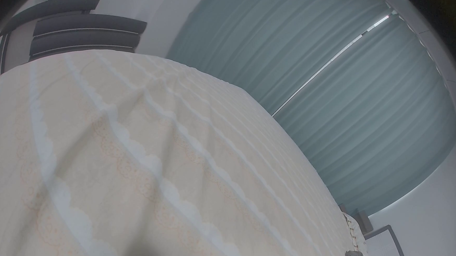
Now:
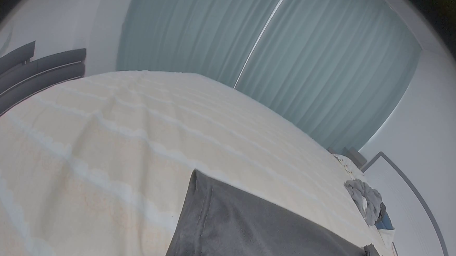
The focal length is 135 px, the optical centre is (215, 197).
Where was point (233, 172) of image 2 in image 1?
[247, 246]
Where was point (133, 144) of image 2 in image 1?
[138, 179]
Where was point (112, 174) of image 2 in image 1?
[98, 227]
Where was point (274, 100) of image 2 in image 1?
[306, 141]
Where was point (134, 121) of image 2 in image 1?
[154, 138]
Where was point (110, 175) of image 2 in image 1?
[95, 227]
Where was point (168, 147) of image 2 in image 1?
[183, 197]
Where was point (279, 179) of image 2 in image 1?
[291, 254]
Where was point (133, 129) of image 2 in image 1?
[147, 151]
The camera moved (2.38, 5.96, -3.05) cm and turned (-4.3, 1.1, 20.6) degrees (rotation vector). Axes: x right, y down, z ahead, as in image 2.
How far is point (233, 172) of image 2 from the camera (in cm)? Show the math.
In image 1: (247, 246)
Lens distortion: small
Corrected for the turn = (247, 246) rotated by (4.3, -1.1, -20.6) degrees = (257, 221)
Parallax in y = 221 - 172 = 49 px
Pixels from centre = 221 - 197 = 24 px
Depth = (focal length * move down - pixels from centre * move ahead) / parallax = (135 * 5.96 - 24 * (-3.05)) / 49 = (804.6 - (-73.2)) / 49 = 877.8 / 49 = 17.9 cm
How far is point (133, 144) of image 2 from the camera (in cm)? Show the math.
In image 1: (138, 179)
Lens distortion: too large to triangulate
Estimated depth ≈ 13.0 cm
